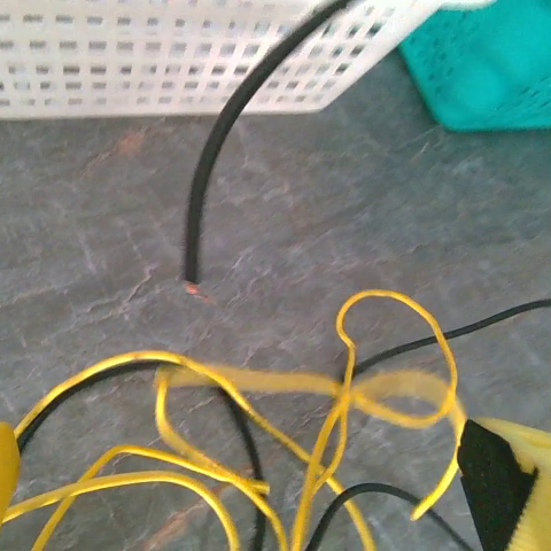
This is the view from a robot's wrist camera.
> Should someone behind the camera, looking the same way, grab the white basket at (14, 57) with their left or right hand to avoid reaching across their body?
left
> If the teal basket at (512, 63) were shoved to the right across the picture, would it head toward the middle or the edge?
the edge
